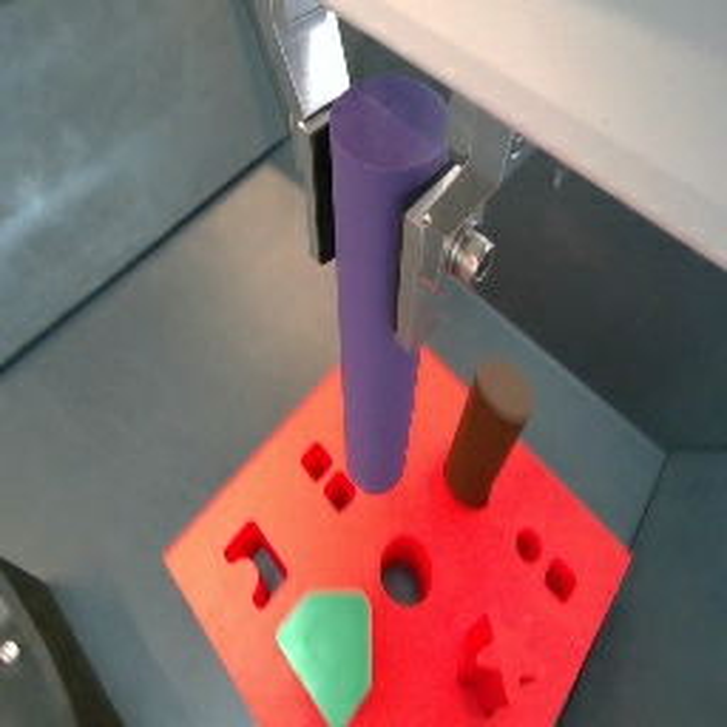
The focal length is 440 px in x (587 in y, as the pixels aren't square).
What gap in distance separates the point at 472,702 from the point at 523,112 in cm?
27.5

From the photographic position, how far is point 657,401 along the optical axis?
0.377 meters

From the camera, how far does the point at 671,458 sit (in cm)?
38.3

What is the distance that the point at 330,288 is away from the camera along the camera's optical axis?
46.5 centimetres

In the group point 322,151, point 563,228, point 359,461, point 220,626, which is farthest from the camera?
point 563,228

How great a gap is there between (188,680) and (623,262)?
15.94 inches

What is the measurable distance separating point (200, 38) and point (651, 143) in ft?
1.827

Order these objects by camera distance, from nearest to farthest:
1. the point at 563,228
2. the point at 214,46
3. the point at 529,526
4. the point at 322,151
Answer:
the point at 322,151 < the point at 529,526 < the point at 563,228 < the point at 214,46

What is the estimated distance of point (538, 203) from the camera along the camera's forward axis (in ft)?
1.239

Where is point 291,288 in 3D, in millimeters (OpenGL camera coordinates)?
(-67, 59, -464)

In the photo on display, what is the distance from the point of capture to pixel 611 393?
0.405 m

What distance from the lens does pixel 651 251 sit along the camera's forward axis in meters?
0.331

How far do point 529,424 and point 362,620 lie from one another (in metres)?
0.266

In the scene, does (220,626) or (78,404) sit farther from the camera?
(78,404)

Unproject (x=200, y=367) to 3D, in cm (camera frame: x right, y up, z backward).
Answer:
(-14.8, -0.3, -42.1)

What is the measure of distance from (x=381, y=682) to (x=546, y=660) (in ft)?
0.345

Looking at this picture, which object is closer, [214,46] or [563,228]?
[563,228]

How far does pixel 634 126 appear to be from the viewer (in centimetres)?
6.1

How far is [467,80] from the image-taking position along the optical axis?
0.077m

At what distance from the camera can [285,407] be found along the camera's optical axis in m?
0.406

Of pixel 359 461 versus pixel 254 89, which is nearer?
pixel 359 461

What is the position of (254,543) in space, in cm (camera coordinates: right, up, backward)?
(-7.6, -10.2, -33.2)

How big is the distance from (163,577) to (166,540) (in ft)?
0.071
